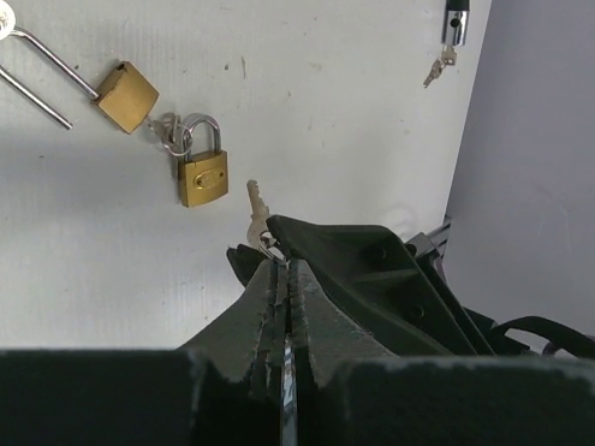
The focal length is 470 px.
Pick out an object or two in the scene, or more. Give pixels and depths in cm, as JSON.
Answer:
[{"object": "small brass padlock", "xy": [202, 177], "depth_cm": 30.8}]

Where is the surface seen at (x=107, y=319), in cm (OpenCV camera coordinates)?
(-12.1, 6.1, 29.7)

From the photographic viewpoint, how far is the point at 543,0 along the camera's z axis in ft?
2.126

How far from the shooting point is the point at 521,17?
66.9cm

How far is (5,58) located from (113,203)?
0.096 meters

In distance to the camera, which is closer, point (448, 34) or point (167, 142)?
point (167, 142)

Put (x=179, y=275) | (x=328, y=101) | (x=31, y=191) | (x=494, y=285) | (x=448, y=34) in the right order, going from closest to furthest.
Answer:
(x=31, y=191) < (x=179, y=275) < (x=328, y=101) < (x=448, y=34) < (x=494, y=285)

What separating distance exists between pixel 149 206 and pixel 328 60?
202 millimetres

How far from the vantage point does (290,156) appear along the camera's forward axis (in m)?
0.396

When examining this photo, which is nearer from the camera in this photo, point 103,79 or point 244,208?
point 103,79

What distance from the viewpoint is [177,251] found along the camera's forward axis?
32.7 cm

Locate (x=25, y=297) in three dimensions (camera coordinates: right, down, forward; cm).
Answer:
(-14.6, 4.0, 25.0)

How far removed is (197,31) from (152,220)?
4.78 inches

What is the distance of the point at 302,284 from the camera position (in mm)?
115

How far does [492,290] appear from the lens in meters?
0.792

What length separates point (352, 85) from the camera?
0.438 metres

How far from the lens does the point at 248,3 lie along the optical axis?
0.308 m

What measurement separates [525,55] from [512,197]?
0.211m
